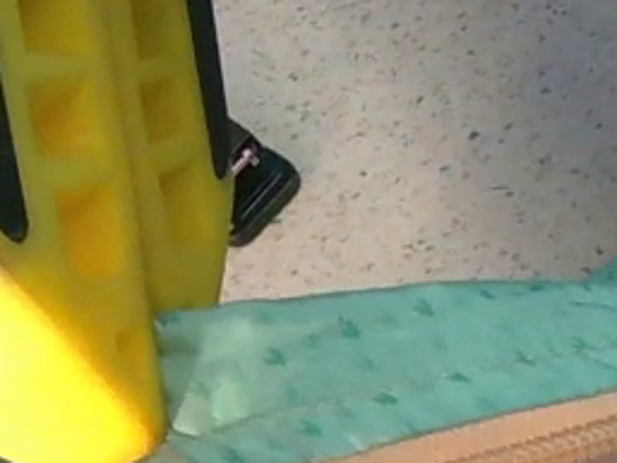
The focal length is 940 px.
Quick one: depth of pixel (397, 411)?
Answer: That's 110 mm.
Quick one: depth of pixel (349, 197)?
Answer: That's 332 mm.
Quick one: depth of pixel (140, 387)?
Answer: That's 103 mm.
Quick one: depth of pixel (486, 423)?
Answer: That's 112 mm.
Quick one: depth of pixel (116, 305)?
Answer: That's 101 mm.
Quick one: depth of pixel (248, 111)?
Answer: That's 372 mm.
